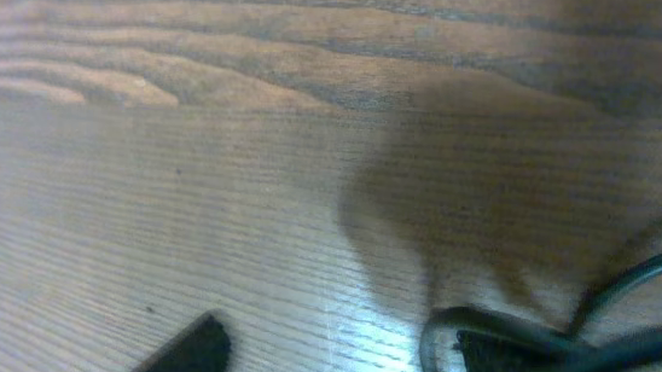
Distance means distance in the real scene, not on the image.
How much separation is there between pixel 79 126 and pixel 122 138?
3.1 centimetres

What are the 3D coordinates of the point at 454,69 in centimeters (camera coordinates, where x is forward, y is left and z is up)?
(12.9, -4.1, 3.9)

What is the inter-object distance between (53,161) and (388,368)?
19.3cm

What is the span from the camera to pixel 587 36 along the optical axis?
0.115 m

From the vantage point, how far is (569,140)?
0.380 ft

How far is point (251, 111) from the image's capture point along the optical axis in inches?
6.26

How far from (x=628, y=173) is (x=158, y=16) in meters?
0.192

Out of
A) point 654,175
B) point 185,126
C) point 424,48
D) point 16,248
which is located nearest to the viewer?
point 654,175

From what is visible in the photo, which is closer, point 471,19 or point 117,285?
point 471,19

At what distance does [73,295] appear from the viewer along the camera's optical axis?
0.198 m

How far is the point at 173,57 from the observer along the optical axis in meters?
0.175

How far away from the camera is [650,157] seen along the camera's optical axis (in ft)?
0.355

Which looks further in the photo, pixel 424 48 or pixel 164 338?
pixel 164 338

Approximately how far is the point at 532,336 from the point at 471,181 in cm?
5.1

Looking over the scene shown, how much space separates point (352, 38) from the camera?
0.143 meters

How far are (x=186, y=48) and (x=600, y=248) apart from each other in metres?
0.173

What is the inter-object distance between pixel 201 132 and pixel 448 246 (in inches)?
4.36

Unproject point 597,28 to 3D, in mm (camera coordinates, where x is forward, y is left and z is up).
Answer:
(114, -79, 47)

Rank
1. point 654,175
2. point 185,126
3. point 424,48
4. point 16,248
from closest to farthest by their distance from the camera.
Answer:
point 654,175
point 424,48
point 185,126
point 16,248

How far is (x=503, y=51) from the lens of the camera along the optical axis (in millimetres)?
124

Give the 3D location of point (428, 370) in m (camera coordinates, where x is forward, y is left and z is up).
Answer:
(0.130, -0.033, -0.062)

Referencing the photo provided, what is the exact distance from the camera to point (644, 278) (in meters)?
0.108

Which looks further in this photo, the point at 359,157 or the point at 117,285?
the point at 117,285
